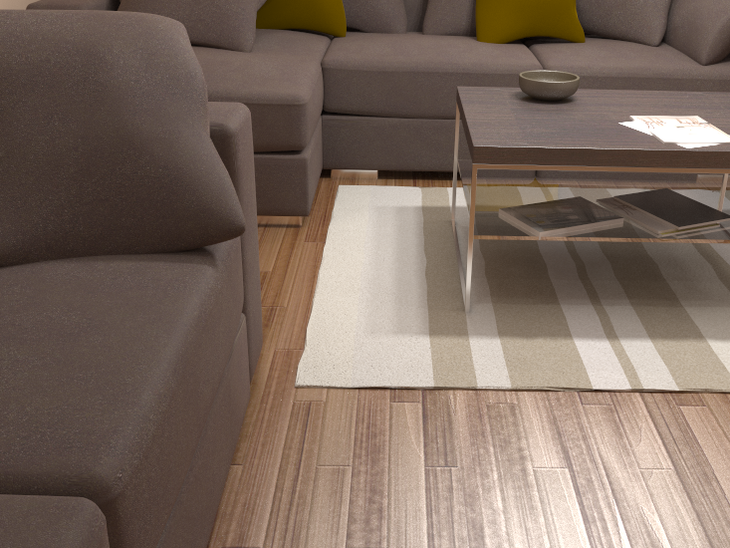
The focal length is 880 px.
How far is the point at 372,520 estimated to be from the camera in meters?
1.92

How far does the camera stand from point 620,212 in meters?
2.91

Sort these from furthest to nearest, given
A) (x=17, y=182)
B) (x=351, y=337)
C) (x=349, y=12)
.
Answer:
(x=349, y=12)
(x=351, y=337)
(x=17, y=182)

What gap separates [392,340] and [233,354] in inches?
29.1

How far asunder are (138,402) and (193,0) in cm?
295

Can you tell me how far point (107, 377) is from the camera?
1.39 meters

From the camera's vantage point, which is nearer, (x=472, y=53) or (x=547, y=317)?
(x=547, y=317)

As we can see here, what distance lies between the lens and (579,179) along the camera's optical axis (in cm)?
328

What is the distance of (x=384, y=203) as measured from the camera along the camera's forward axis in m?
3.82

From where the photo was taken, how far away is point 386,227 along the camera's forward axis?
3543mm

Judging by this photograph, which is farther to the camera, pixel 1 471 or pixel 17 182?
pixel 17 182

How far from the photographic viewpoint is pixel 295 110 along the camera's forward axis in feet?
11.0

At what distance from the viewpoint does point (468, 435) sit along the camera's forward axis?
7.26 ft

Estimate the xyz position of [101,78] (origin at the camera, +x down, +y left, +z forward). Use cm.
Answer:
(-40, 54, 185)

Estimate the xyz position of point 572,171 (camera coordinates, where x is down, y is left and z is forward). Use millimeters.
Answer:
(-394, -799, 3366)

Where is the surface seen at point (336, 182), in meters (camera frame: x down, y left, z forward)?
(-0.42, 0.13, 4.10)

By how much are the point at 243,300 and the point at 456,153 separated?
159 centimetres

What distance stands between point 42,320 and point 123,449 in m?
0.39

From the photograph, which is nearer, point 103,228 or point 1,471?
point 1,471

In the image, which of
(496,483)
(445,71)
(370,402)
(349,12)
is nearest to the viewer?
(496,483)

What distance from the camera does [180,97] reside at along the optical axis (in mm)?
1932

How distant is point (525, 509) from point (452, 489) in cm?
17

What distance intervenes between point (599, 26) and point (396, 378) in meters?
2.71
